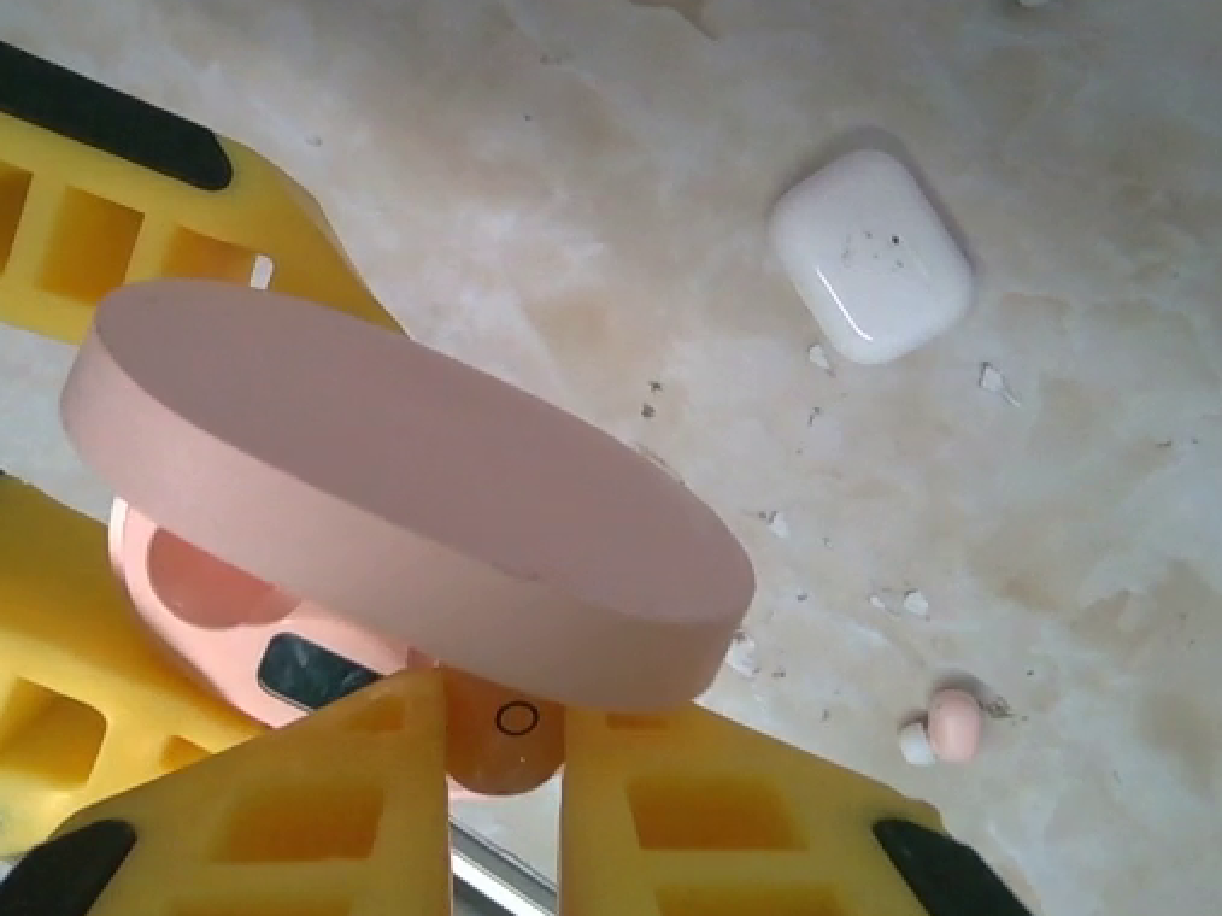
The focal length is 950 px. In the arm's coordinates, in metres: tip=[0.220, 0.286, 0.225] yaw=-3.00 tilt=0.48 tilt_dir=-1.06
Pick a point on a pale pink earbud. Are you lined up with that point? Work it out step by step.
Pale pink earbud: at (529, 724)
Going straight down, the gripper lands at: (508, 718)
Gap right in the picture: about 0.003 m
Gap up in the picture: about 0.002 m
Picture right, in the arm's axes = (cos(yaw), sin(yaw)) = (cos(-3.00), sin(-3.00)) = (-0.990, -0.141)
Picture up, in the arm's axes = (-sin(yaw), cos(yaw)) = (0.141, -0.990)
Move = gap right * picture right + gap up * picture up = 0.003 * (-0.990, -0.141) + 0.002 * (0.141, -0.990) = (-0.003, -0.002) m
Target = tip + move = (0.220, 0.286) + (-0.003, -0.002) = (0.217, 0.284) m
Length of the move = sqrt((-0.003)^2 + (-0.002)^2) = 0.004 m
Lined up (within 0.02 m)? 0.004 < 0.02, so yes
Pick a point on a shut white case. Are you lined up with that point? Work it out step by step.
Shut white case: at (871, 254)
Going straight down, the gripper lands at: (508, 718)
Gap right in the picture: about 0.072 m
Gap up in the picture: about 0.065 m
Picture right, in the arm's axes = (cos(yaw), sin(yaw)) = (cos(-3.00), sin(-3.00)) = (-0.990, -0.141)
Picture up, in the arm's axes = (-sin(yaw), cos(yaw)) = (0.141, -0.990)
Move = gap right * picture right + gap up * picture up = 0.072 * (-0.990, -0.141) + 0.065 * (0.141, -0.990) = (-0.062, -0.075) m
Target = tip + move = (0.220, 0.286) + (-0.062, -0.075) = (0.158, 0.211) m
Length of the move = sqrt((-0.062)^2 + (-0.075)^2) = 0.097 m
Lined up (within 0.02 m)? 0.097 >= 0.02, so no
